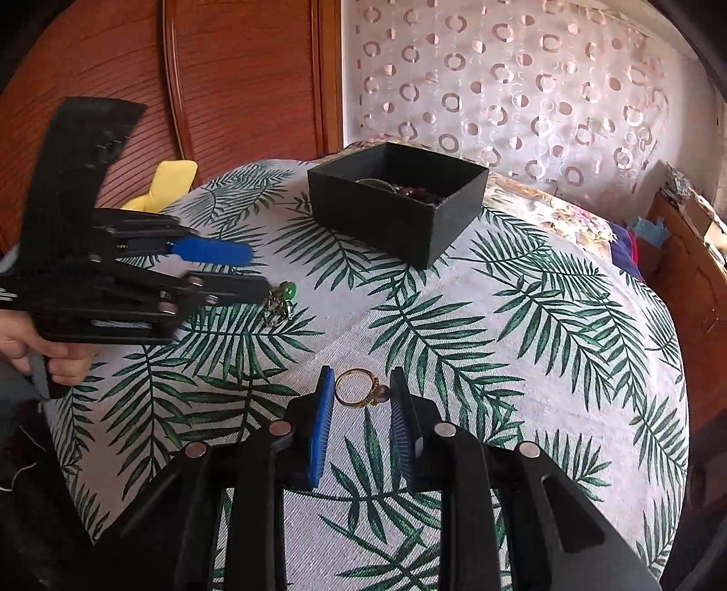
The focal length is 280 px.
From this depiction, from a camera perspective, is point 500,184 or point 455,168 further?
point 500,184

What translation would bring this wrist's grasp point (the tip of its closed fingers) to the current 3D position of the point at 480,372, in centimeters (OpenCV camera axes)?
(6.8, 0.2, 2.3)

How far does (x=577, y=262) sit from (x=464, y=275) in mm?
146

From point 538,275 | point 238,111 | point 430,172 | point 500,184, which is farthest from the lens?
point 500,184

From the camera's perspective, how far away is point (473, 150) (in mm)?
1660

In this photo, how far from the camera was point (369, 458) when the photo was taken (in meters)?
0.123

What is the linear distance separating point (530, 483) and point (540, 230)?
0.972ft

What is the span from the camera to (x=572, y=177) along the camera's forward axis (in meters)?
1.346

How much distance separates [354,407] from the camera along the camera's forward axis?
14.2 centimetres

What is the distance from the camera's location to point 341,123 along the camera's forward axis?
2.001 meters

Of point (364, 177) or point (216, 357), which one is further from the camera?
point (364, 177)

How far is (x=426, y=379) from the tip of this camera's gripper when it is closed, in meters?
0.042

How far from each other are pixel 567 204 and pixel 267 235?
4.279 feet

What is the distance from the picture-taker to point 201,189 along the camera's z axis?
0.364 meters

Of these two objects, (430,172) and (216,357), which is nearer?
(216,357)

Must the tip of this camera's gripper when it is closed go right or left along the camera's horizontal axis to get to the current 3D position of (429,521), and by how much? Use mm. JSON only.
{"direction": "right", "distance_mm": 30}

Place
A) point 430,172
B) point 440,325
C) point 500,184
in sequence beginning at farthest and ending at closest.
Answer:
1. point 500,184
2. point 430,172
3. point 440,325

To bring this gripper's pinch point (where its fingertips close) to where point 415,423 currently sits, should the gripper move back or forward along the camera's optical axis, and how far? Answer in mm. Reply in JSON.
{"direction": "back", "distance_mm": 48}

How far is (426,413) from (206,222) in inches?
12.44

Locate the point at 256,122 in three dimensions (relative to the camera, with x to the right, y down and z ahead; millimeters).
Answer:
(-412, -720, 865)

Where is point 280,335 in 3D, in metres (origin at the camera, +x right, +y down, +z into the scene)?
(-0.053, 0.019, 0.175)

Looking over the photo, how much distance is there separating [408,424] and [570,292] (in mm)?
211

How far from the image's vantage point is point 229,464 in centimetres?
6.6

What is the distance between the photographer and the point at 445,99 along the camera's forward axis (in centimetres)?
149.1

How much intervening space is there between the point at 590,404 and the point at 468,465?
0.140 meters

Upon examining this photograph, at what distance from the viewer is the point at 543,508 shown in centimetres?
4.2

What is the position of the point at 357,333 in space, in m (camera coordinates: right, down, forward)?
(-0.003, 0.017, 0.175)
